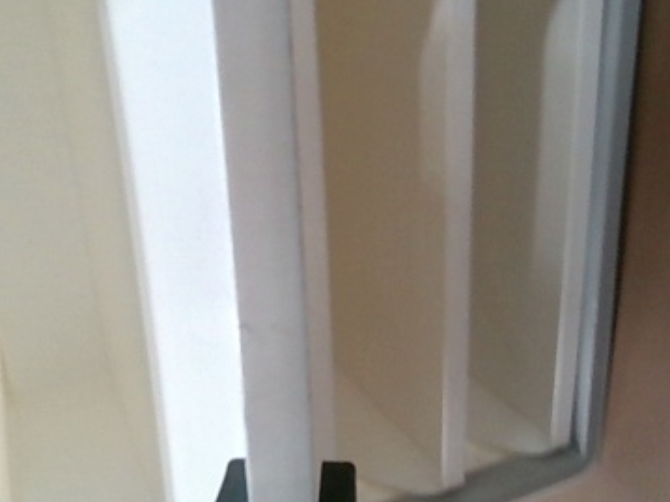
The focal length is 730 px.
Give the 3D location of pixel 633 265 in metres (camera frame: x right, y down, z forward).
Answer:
(0.138, 0.007, 0.334)

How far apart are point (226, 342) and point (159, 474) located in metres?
0.225

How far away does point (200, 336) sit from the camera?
0.716 feet

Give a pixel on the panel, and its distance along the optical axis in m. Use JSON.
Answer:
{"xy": [247, 174], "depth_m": 0.114}

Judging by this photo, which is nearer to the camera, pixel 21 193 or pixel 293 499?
pixel 293 499

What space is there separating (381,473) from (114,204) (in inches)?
7.08

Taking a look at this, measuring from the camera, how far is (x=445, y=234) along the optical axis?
11.96 inches

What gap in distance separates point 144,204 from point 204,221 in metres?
0.086

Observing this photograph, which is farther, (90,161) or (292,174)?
(90,161)

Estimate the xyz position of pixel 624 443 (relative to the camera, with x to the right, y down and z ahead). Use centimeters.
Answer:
(14.3, 9.5, 35.6)

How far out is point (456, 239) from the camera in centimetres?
30.3

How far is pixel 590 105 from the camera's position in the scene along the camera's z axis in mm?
315

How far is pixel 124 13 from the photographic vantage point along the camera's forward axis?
23.2 centimetres

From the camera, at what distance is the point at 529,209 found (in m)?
0.351

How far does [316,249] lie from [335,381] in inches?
3.63

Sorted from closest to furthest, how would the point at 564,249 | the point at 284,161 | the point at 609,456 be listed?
the point at 284,161, the point at 564,249, the point at 609,456

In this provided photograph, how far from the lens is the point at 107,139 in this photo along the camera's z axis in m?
0.290

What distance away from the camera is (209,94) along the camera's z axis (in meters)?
0.114
